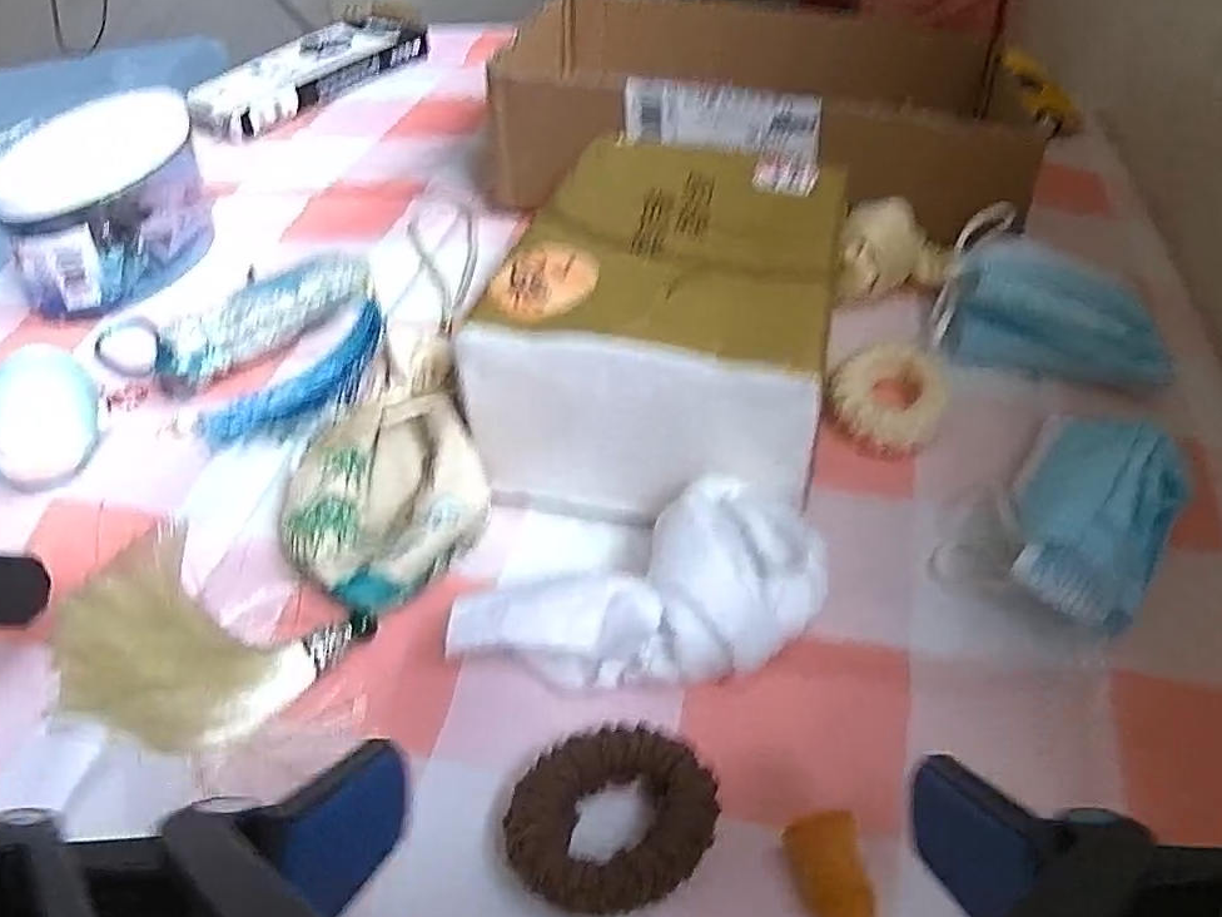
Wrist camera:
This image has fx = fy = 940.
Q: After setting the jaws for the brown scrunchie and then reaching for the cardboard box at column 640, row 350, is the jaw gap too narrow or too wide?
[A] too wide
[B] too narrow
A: B
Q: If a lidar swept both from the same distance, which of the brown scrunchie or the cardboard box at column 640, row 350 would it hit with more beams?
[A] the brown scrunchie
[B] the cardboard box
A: B
